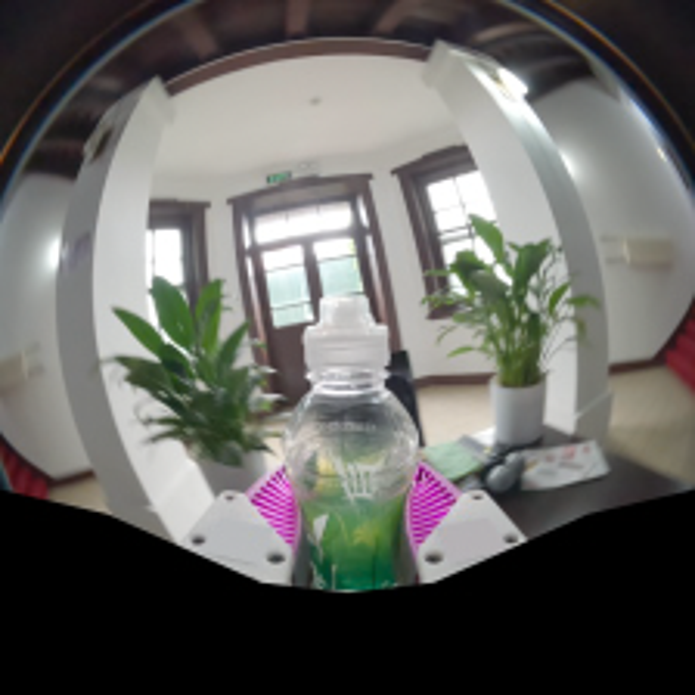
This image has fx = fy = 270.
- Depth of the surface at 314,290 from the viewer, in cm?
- About 331 cm.
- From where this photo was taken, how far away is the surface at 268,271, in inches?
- About 128 in.
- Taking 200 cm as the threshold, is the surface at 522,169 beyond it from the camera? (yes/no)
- No.
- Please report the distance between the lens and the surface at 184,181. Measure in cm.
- About 240 cm.
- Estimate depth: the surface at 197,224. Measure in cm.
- About 276 cm.
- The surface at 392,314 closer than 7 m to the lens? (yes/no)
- Yes.
